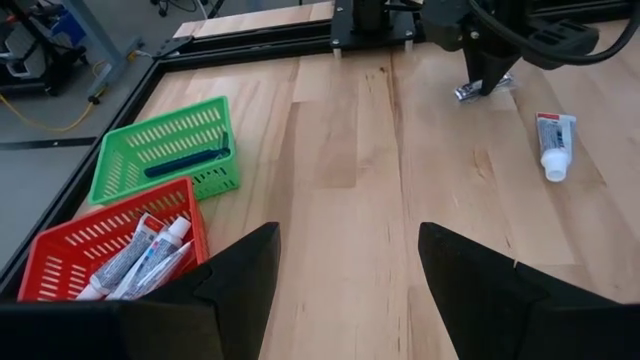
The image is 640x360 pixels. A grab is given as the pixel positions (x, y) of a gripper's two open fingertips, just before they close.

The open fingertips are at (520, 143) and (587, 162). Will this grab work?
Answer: Yes

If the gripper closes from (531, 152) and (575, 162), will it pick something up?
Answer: Yes

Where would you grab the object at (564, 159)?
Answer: [[525, 143], [585, 152]]

